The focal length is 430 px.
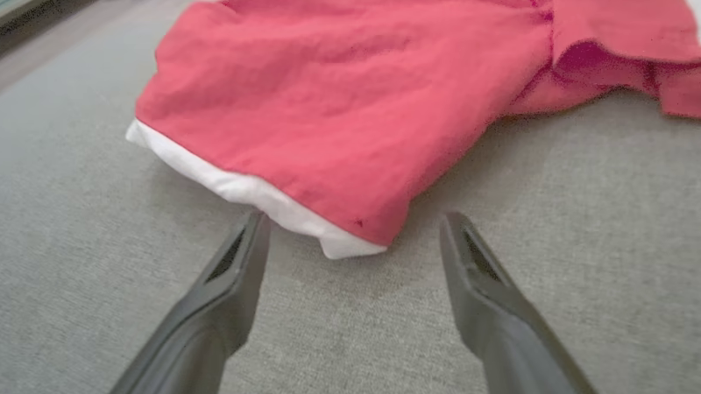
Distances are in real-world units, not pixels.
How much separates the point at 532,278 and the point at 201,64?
0.179m

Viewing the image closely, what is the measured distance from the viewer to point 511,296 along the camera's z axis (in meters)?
0.084

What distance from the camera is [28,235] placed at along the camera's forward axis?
0.249 meters

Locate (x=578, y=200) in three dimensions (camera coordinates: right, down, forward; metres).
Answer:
(0.092, 0.002, 0.175)

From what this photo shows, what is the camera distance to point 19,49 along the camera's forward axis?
1819 mm

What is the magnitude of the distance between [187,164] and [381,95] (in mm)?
94

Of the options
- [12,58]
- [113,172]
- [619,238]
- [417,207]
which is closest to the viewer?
[619,238]

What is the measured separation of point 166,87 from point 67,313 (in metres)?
0.118

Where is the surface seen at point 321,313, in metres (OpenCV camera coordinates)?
(-0.011, 0.045, 0.168)

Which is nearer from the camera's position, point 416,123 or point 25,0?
point 416,123

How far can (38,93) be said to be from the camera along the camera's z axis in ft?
1.339

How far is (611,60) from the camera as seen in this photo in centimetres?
19.8

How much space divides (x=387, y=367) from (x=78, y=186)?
228 millimetres

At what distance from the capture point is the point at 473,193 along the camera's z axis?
190 millimetres

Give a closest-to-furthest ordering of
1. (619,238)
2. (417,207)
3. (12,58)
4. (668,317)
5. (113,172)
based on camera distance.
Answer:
1. (668,317)
2. (619,238)
3. (417,207)
4. (113,172)
5. (12,58)

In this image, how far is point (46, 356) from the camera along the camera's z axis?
18.9 cm

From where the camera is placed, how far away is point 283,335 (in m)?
0.165

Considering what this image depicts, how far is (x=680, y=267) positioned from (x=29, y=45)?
2.359 metres

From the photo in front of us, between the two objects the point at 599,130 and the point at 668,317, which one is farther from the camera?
the point at 599,130

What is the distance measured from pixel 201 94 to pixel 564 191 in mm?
171

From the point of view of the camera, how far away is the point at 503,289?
0.086 m

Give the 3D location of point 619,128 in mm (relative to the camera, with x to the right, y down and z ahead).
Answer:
(124, -32, 197)

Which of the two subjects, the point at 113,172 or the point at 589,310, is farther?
the point at 113,172
